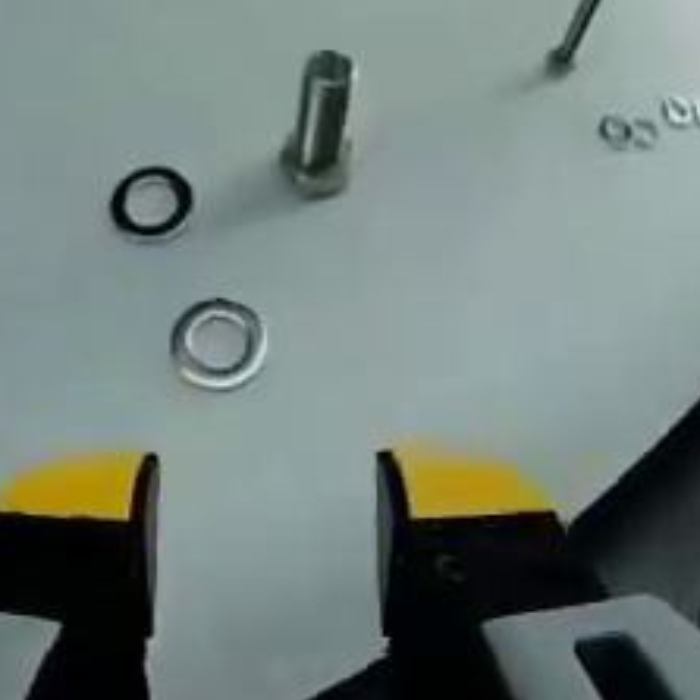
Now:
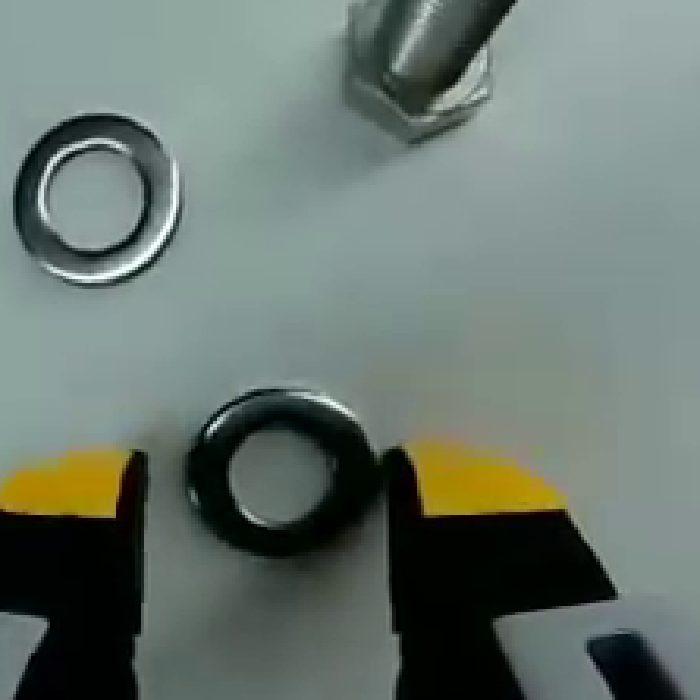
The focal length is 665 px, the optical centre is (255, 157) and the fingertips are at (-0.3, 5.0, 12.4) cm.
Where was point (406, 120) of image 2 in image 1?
[306, 182]
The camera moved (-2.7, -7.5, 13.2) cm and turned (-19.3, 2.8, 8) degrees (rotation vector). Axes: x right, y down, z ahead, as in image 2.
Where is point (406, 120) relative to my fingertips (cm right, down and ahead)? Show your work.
Match in image 1: (306, 182)
Lens distortion: small
Corrected for the turn = (306, 182) rotated by (19.3, -2.8, -8) degrees = (262, -53)
Parallax in y = -53 − 120 = -173 px
Pixels from centre = -53 − 157 = -210 px
Depth = (focal length × move down − pixels from centre × move ahead) / parallax = (665 × (-7.5) − (-210) × 13.2) / (-173) = (-4987.5 − (-2772)) / (-173) = -2215.5 / (-173) = 12.8 cm
Right of the camera = (x − centre x) × depth / focal length = (406 − 255) × 12.8 / 665 = 2.9 cm
Down from the camera = (y − centre y) × depth / focal length = (120 − 157) × 12.8 / 665 = -0.7 cm
Offset = (right, down, depth) − fingertips = (2.9, -0.7, 12.8) − (-0.3, 5.0, 12.4) = (3.2, -5.7, 0.4) cm
If I closed now, would that point be between the fingertips? no
